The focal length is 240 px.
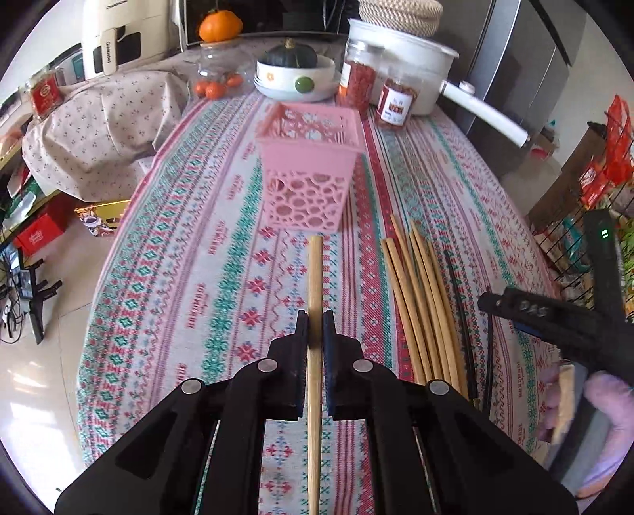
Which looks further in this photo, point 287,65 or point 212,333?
point 287,65

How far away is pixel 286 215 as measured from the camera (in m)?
0.216

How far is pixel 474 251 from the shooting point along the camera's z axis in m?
0.248

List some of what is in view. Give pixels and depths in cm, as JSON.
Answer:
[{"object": "long handle", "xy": [487, 113], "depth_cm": 32.6}, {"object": "patterned tablecloth", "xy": [190, 253], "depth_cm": 20.7}, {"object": "squash", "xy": [289, 56], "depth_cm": 32.1}, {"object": "pink cut-out basket", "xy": [311, 166], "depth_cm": 16.9}]

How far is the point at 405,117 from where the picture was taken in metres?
0.332

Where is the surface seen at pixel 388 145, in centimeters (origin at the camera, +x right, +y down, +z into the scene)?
(11.2, -17.7, 34.3)

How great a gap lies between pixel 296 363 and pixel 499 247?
311mm

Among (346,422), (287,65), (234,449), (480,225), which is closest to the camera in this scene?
(234,449)

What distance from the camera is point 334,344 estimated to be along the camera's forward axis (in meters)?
0.086

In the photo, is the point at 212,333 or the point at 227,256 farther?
the point at 227,256

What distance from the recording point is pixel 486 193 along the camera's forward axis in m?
0.318

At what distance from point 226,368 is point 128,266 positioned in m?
0.143

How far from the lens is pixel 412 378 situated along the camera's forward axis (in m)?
0.168

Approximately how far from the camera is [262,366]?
0.071 meters

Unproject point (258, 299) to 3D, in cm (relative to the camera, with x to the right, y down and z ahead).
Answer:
(-4.7, 3.3, 19.3)

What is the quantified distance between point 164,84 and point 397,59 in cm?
48.2

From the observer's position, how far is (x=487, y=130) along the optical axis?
20.29 inches

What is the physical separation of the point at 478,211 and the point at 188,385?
0.368 metres
